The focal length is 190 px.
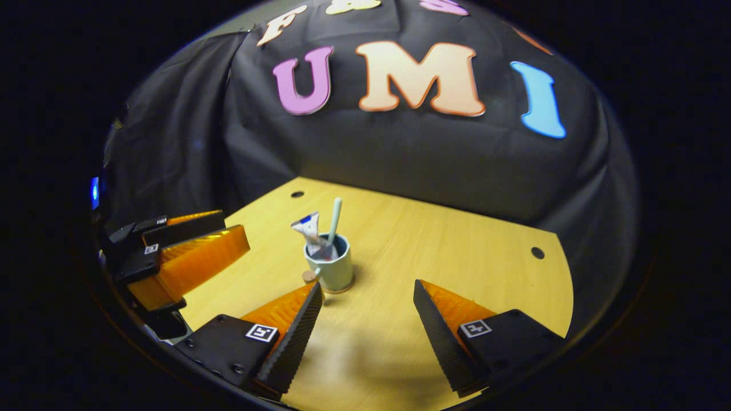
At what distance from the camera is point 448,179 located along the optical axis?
508 millimetres

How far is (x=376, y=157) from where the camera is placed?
561 millimetres

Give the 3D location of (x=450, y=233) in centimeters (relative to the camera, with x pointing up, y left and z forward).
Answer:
(-7.6, -23.9, 48.4)

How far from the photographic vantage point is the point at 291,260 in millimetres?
413

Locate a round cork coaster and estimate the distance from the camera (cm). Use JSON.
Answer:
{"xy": [344, 289], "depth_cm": 33.6}

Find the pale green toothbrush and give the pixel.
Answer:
(335, 220)

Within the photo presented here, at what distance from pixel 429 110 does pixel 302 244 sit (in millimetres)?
538

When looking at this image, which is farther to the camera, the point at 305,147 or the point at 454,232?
the point at 305,147

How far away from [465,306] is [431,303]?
24 millimetres

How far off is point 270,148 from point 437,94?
584 mm

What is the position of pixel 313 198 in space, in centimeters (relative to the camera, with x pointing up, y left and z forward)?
(5.0, 20.8, 69.4)

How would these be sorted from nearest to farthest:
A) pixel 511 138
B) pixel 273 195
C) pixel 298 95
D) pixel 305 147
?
pixel 511 138
pixel 298 95
pixel 305 147
pixel 273 195

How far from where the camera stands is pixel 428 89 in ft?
1.215

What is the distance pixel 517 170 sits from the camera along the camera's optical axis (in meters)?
0.389

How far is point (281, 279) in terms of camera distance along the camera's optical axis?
1.181 feet

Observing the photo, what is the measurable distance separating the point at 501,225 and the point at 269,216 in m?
0.807

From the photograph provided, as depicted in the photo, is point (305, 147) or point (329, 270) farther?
point (305, 147)

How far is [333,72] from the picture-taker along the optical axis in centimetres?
40.0

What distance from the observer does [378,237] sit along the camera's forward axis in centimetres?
48.7
